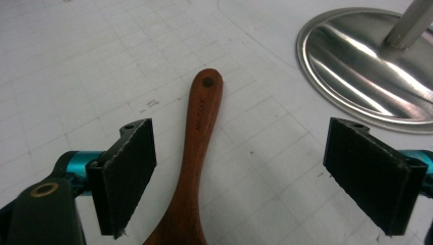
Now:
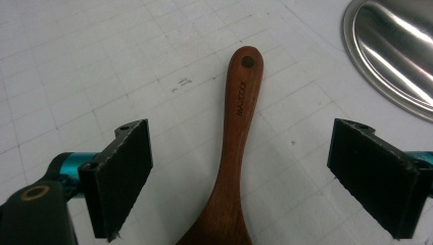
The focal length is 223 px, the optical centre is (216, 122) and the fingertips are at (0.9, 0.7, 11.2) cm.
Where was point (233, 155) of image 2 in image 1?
[191, 166]
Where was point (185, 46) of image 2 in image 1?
[154, 72]
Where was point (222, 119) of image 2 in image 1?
[185, 135]
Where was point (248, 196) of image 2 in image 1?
[208, 205]
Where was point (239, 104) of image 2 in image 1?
[198, 120]
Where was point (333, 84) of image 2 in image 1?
[288, 97]
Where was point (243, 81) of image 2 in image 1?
[202, 99]
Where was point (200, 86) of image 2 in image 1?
[167, 106]
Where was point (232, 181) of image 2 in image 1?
[189, 190]
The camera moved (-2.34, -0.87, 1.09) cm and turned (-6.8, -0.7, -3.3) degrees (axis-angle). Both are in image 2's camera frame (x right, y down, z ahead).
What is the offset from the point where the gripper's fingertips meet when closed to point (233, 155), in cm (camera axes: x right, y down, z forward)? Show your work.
Same point in image 1: (191, 166)
Lens distortion: small
Corrected for the turn = (191, 166) rotated by (6.8, 0.7, 3.3) degrees = (192, 138)
Parallax in x = 192 - 233 = -41 px
Pixels from centre = 192 - 216 = -24 px
Depth = (focal length * move right - pixels from centre * move ahead) / parallax = (223 * (-2.34) - (-24) * 1.09) / (-41) = (-521.82 - (-26.16)) / (-41) = -495.66 / (-41) = 12.1 cm
Right of the camera = (x - centre x) * depth / focal length = (233 - 216) * 12.1 / 223 = 0.9 cm
Down from the camera = (y - centre y) * depth / focal length = (155 - 122) * 12.1 / 223 = 1.8 cm
Offset = (right, down, depth) - fingertips = (0.9, 1.8, 12.1) - (0.9, 0.7, 11.2) = (0.0, 1.1, 0.9) cm
Between the fingers? maybe
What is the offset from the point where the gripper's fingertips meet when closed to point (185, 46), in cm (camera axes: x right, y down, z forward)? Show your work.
Same point in image 1: (154, 72)
Lens distortion: small
Corrected for the turn = (154, 72) rotated by (6.8, 0.7, 3.3) degrees = (159, 40)
Parallax in x = 159 - 185 = -26 px
Pixels from centre = 159 - 216 = -57 px
Depth = (focal length * move right - pixels from centre * move ahead) / parallax = (223 * (-2.34) - (-57) * 1.09) / (-26) = (-521.82 - (-62.13)) / (-26) = -459.69 / (-26) = 17.7 cm
Right of the camera = (x - centre x) * depth / focal length = (185 - 216) * 17.7 / 223 = -2.5 cm
Down from the camera = (y - centre y) * depth / focal length = (46 - 122) * 17.7 / 223 = -6.0 cm
Offset = (right, down, depth) - fingertips = (-2.5, -6.0, 17.7) - (0.9, 0.7, 11.2) = (-3.4, -6.7, 6.5) cm
Between the fingers? no
